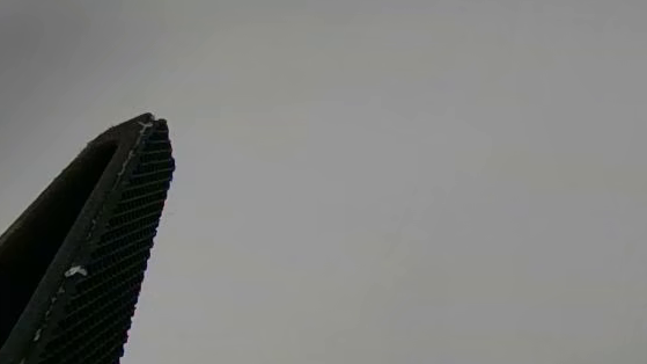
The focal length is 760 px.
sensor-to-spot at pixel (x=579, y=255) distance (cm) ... 30.4
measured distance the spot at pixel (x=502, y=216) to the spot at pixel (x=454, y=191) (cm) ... 2.5
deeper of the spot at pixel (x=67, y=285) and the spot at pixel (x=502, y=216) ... spot at pixel (x=502, y=216)
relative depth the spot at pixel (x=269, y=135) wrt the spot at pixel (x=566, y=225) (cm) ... 5.8
